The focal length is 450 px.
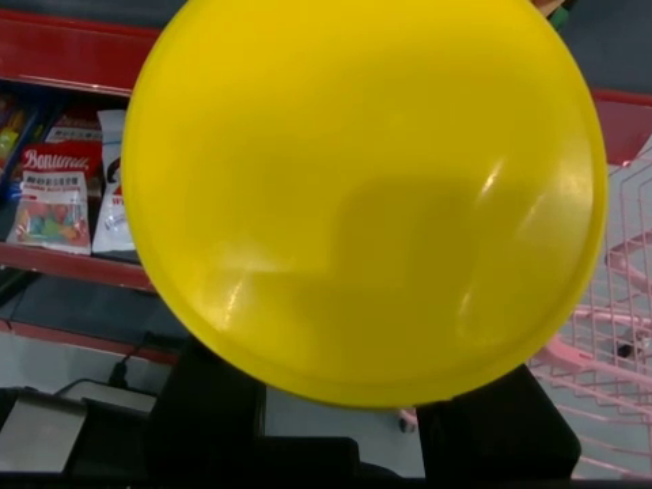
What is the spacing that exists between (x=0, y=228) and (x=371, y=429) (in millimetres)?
847

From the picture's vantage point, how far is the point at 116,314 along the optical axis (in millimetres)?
1017

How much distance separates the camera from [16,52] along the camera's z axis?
9.64 inches

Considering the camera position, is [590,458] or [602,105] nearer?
[602,105]

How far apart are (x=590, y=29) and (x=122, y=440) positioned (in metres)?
0.368

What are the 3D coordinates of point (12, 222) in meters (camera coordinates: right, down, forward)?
(-0.478, -0.034, 0.642)

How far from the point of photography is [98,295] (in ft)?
3.374

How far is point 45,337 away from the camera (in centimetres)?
102.2

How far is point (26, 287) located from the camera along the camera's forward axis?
3.361 feet

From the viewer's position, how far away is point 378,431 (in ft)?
3.383

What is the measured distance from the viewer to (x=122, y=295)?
103.3cm

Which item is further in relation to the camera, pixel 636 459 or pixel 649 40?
pixel 636 459

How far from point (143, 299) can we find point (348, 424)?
0.567 meters

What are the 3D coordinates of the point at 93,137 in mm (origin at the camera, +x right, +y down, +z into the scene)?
(-367, -168, 673)

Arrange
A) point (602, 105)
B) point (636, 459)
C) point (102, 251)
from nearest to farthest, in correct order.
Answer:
point (602, 105)
point (102, 251)
point (636, 459)

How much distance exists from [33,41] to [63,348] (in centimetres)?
98.5

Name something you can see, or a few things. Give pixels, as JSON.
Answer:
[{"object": "yellow-lidded can", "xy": [366, 190]}]

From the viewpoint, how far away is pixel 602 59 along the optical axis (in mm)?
246
